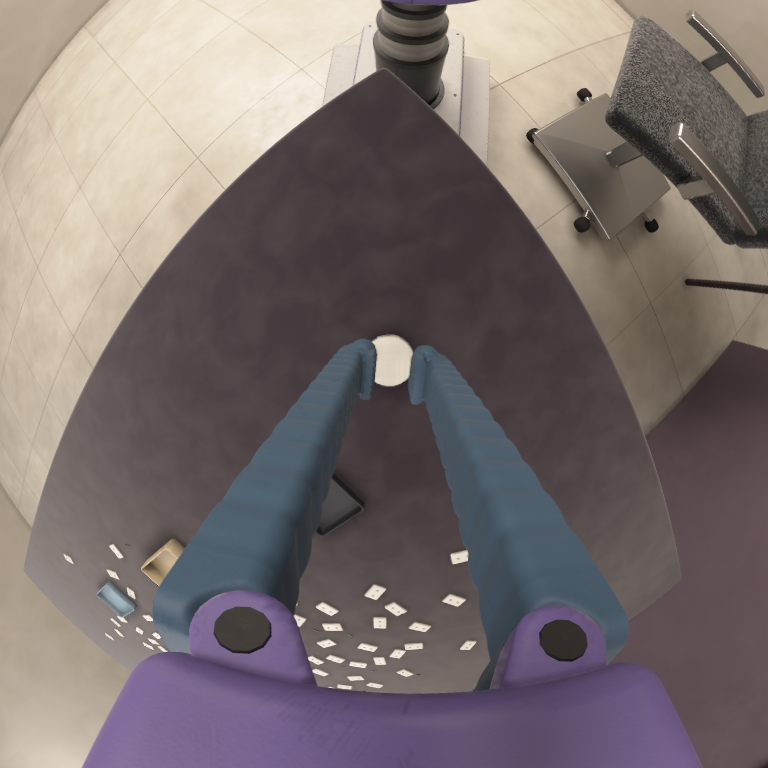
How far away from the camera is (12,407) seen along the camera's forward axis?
4.067ft

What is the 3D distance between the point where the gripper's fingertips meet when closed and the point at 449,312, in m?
0.097

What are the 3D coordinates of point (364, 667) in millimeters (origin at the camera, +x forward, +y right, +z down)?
(530, -40, 584)

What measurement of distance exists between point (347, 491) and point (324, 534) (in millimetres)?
78

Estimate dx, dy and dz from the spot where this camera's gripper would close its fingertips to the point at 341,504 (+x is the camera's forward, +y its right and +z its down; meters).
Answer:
(0.107, -0.062, 0.164)

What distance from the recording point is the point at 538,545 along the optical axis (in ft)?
0.233

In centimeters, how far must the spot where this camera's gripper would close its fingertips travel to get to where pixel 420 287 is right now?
9.9

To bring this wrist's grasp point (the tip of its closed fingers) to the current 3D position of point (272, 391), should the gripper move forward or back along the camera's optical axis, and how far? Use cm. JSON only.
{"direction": "forward", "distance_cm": 7.2}

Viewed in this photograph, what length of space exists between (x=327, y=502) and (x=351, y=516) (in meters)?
0.035

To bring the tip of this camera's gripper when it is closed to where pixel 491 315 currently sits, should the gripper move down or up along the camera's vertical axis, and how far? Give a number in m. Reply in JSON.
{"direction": "up", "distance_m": 0.061}

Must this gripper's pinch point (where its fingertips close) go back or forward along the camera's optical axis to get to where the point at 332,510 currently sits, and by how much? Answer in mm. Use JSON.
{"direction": "forward", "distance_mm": 111}

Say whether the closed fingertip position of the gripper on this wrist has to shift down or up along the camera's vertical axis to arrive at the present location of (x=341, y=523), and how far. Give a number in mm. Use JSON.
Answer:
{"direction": "down", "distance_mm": 190}

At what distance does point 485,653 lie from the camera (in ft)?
1.703

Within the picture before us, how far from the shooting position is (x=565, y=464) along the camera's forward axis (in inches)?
15.46

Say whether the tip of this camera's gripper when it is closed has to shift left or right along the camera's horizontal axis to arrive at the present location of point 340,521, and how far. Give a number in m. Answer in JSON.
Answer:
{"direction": "left", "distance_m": 0.064}

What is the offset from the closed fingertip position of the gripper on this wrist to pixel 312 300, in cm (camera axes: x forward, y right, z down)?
(4.3, -8.3, -7.6)

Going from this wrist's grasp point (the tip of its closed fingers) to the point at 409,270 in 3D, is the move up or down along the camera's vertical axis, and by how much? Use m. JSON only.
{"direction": "up", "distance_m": 0.104}

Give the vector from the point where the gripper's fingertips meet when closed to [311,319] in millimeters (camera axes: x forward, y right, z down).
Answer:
(49, -85, -56)

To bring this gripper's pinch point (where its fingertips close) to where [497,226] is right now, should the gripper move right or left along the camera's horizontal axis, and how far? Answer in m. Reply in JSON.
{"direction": "right", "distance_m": 0.112}
